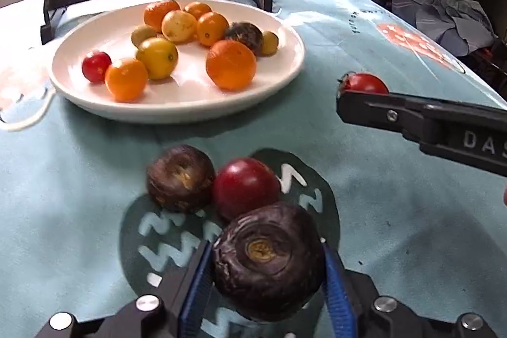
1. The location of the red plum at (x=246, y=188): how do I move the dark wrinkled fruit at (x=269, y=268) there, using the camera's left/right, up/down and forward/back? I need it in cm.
Left: 1.2 cm, up: 2.5 cm, forward: 6.1 cm.
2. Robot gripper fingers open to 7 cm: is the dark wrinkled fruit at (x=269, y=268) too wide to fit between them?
No.
